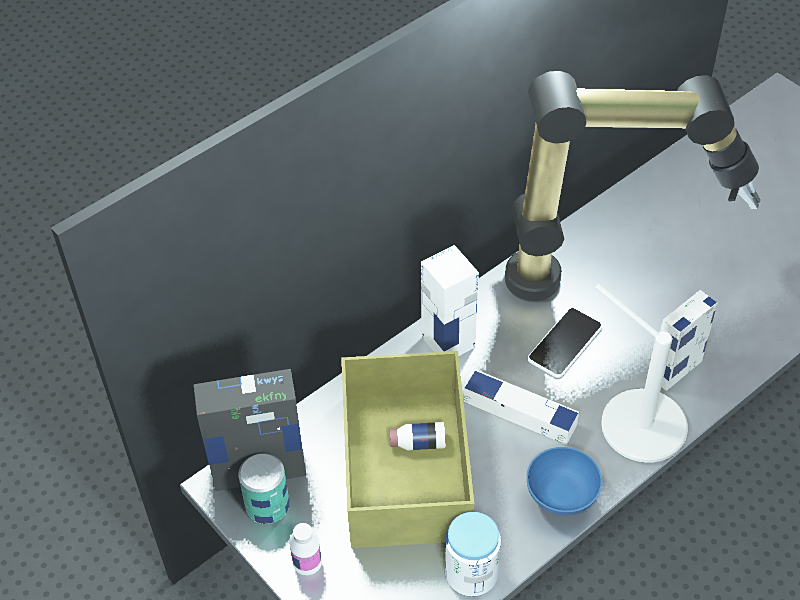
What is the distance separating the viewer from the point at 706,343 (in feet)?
7.694

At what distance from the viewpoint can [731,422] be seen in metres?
3.029

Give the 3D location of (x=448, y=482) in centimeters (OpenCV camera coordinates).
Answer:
(8.2, 30.9, 223.7)

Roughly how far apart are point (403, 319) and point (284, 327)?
0.364 m

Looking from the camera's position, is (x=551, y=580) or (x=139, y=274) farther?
(x=551, y=580)

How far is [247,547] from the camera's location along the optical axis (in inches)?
85.46

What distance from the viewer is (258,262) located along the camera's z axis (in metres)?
2.309

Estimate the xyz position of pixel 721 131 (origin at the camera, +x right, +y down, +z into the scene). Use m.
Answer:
(0.547, -0.287, 2.249)

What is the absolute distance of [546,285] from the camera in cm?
246.2

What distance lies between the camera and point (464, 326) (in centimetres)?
234.7

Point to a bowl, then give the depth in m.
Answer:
[564,480], 2.234 m

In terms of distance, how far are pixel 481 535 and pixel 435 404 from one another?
36.2 centimetres

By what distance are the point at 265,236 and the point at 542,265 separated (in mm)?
522

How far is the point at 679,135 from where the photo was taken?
313.3cm

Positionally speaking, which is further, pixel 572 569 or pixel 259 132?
pixel 572 569

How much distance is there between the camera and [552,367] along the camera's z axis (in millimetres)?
2377

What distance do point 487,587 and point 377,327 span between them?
767 mm
